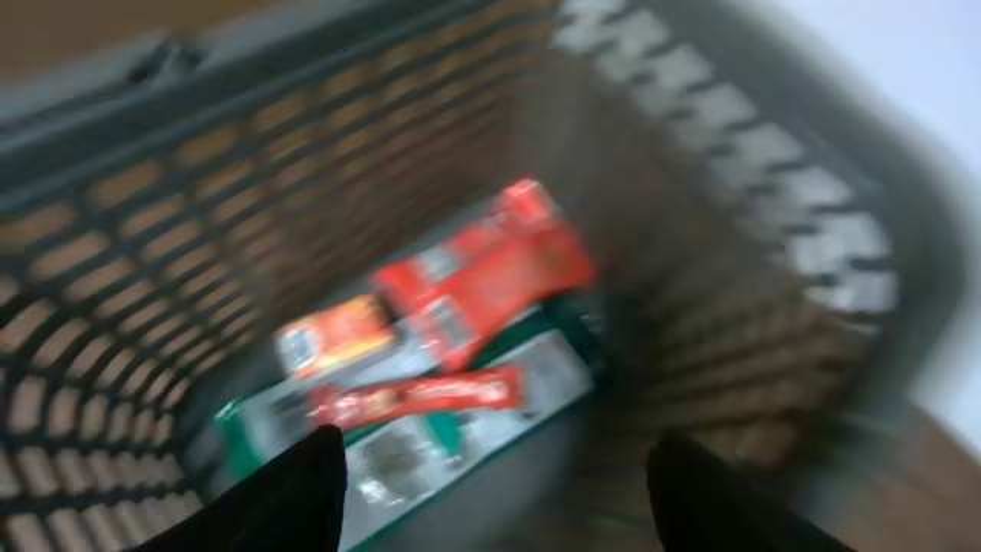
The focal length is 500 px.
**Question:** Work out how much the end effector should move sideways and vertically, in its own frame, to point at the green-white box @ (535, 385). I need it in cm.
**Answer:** right: 3.5 cm, down: 18.9 cm

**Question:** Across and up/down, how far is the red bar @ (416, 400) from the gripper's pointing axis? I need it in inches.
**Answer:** left: 2.3 in, down: 6.9 in

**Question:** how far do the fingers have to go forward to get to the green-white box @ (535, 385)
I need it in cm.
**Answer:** 25.8 cm

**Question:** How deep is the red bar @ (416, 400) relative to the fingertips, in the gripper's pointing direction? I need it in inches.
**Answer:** 8.8 in

